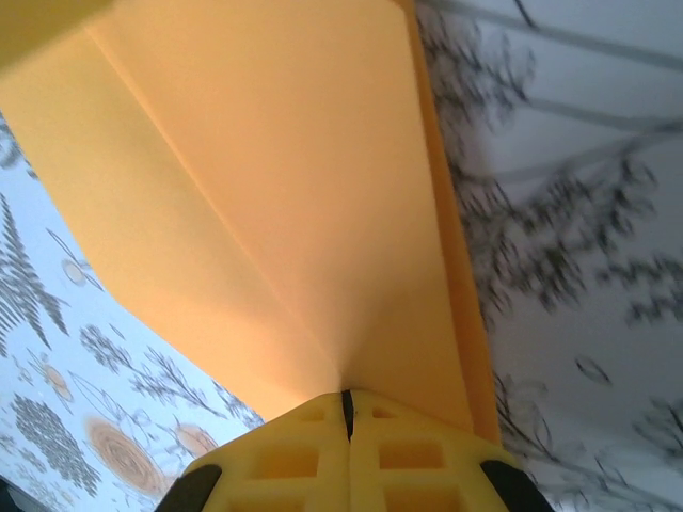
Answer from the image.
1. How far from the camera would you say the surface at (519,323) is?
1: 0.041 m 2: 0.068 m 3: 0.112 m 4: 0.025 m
2
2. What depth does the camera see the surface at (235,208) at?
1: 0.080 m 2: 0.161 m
1
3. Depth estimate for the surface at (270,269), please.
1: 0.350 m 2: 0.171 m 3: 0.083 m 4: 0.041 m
3
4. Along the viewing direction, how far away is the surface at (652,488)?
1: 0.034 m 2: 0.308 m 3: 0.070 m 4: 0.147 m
3
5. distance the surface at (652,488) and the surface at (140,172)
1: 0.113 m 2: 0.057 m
1
